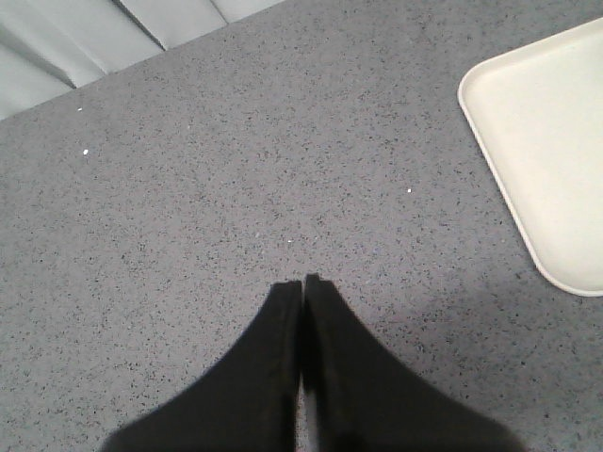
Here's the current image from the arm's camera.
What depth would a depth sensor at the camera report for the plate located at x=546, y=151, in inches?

14.6

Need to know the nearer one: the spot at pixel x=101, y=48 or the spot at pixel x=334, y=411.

spot at pixel x=334, y=411

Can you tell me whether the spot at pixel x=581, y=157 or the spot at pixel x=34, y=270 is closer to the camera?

spot at pixel x=581, y=157

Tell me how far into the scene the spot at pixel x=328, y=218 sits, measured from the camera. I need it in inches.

16.3

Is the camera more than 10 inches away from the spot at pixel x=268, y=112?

yes

